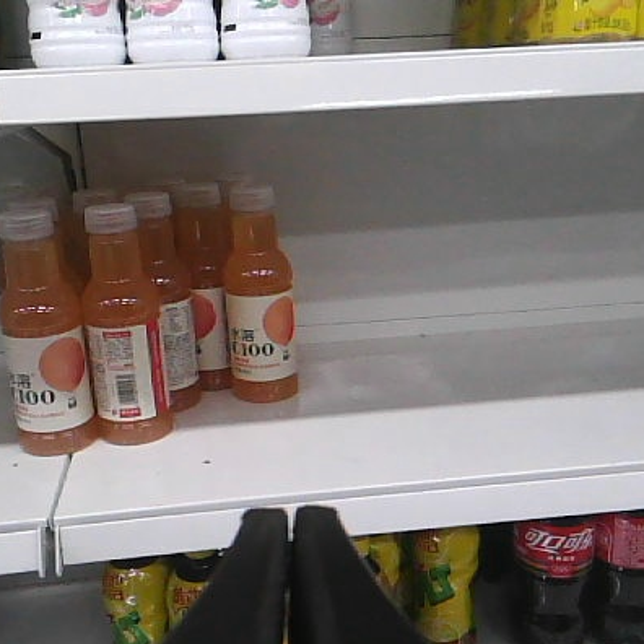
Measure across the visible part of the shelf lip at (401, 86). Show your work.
Actual size ≈ 3.2 cm
Edges: (400, 52), (402, 106)
Apparent size = √((402 − 400)² + (106 − 52)²) = 54 px
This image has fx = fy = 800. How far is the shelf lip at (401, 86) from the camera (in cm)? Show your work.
Distance from the camera = focal length × actual size / apparent size = 800 × 3.2 / 54 = 47.4 cm
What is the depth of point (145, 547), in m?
0.587
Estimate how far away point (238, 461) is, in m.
0.653
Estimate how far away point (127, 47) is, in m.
0.567
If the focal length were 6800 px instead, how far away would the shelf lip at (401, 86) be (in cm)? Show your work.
Distance from the camera = focal length × actual size / apparent size = 6800 × 3.2 / 54 = 403.0 cm
